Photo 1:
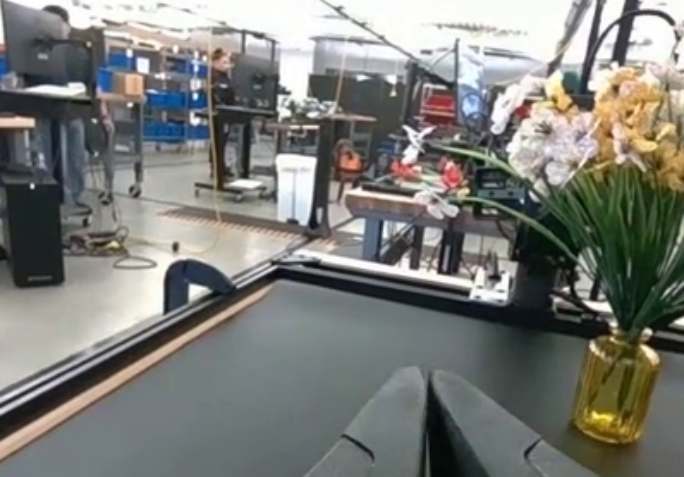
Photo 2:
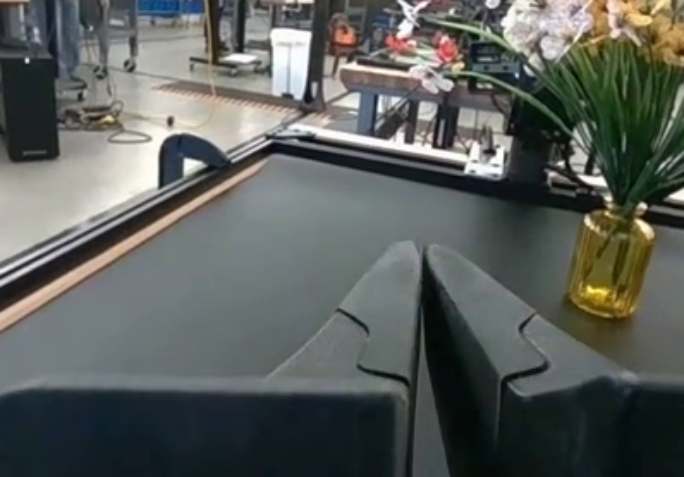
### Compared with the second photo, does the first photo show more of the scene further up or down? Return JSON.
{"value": "up"}

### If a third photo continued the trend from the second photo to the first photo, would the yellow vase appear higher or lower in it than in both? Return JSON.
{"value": "lower"}

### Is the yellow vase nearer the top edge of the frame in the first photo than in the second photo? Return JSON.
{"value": "no"}

